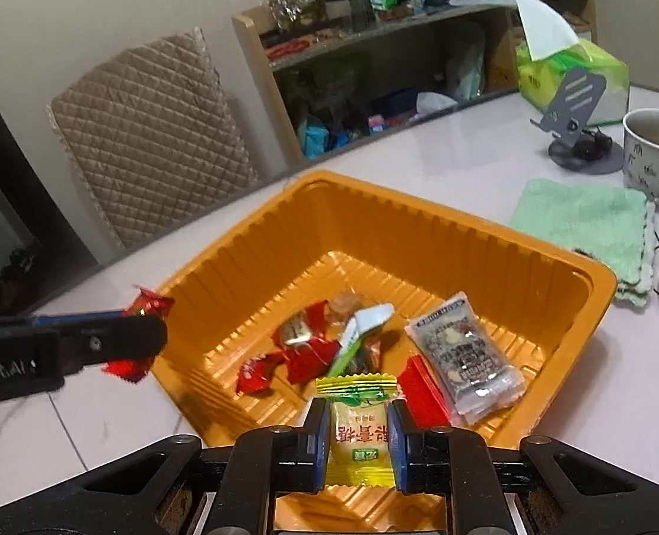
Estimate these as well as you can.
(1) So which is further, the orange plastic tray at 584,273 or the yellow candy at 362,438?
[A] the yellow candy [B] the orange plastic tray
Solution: B
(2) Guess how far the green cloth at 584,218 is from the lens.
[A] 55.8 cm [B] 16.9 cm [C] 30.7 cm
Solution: C
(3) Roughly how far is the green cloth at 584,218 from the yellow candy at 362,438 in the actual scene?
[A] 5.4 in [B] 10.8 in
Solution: B
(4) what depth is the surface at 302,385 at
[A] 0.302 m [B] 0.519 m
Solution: A
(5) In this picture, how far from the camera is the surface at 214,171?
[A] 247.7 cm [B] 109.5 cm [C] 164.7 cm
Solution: B
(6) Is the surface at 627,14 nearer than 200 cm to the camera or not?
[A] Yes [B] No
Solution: A
